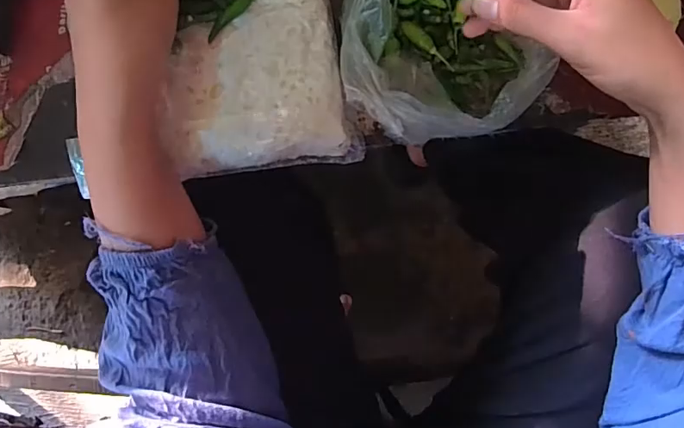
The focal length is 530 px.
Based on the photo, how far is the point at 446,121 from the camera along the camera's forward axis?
1.071 feet

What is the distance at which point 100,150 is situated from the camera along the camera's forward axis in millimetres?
271

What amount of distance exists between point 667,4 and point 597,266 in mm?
201

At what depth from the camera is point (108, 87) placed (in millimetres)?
260

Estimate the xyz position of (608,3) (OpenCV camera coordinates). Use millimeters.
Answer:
(133, -100, 223)

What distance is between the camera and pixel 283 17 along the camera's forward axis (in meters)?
0.33

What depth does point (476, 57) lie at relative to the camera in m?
0.35

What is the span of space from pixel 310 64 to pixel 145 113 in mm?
110

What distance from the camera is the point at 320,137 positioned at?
0.33 metres

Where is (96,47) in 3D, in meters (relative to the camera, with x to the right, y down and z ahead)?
(-0.133, -0.087, 0.255)

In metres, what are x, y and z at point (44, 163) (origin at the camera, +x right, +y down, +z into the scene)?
(-0.220, -0.033, 0.349)

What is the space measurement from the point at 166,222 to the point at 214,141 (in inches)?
2.50

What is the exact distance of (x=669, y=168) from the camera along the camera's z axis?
0.839 ft

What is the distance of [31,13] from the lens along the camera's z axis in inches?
13.70

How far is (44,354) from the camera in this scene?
3.293 ft
